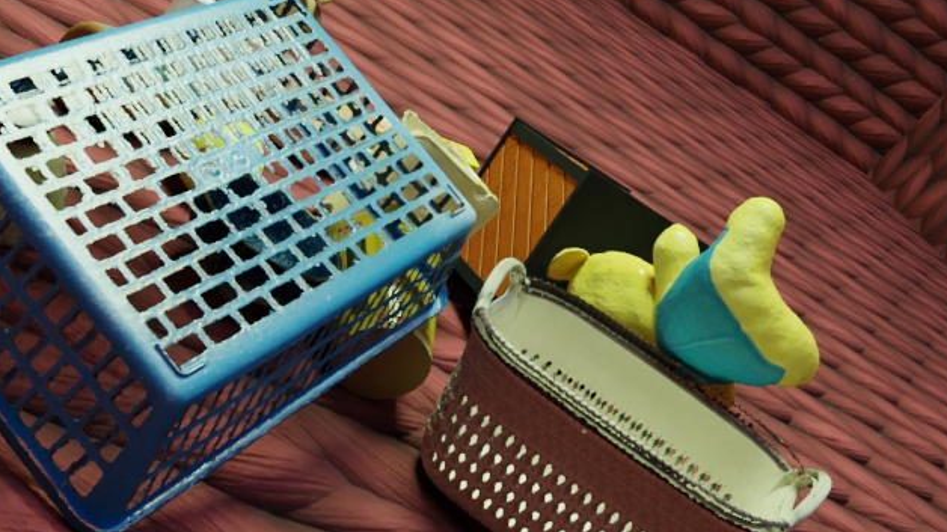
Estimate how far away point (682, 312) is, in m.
0.987
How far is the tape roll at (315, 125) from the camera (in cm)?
124.1
